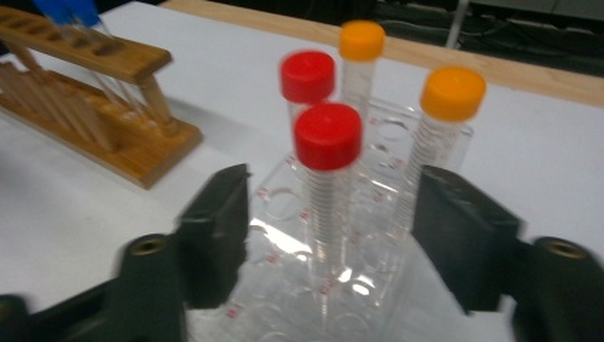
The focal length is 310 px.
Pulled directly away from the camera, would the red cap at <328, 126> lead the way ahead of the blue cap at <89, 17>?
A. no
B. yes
A. no

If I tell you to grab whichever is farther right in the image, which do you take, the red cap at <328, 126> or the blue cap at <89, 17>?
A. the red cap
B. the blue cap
A. the red cap

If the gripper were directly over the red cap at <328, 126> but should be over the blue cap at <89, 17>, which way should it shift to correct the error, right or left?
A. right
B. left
B. left

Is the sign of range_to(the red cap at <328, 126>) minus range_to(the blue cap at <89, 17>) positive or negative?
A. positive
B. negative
B. negative

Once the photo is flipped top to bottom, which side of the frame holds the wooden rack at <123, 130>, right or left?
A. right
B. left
B. left

